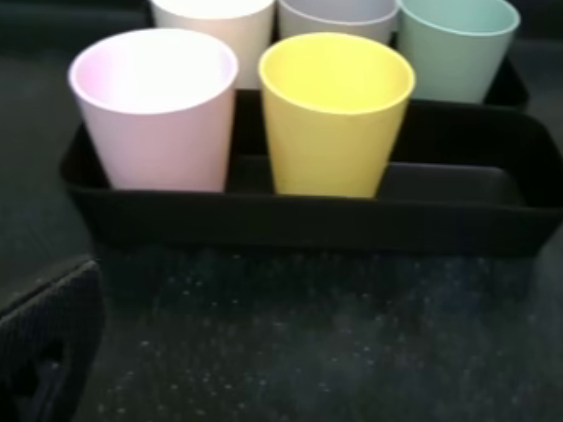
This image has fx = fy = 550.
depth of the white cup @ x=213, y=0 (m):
0.353
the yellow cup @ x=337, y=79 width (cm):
6.5
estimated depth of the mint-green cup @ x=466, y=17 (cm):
38.1
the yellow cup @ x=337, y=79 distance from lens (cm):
30.8
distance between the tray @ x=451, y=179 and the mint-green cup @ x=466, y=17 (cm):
11.4
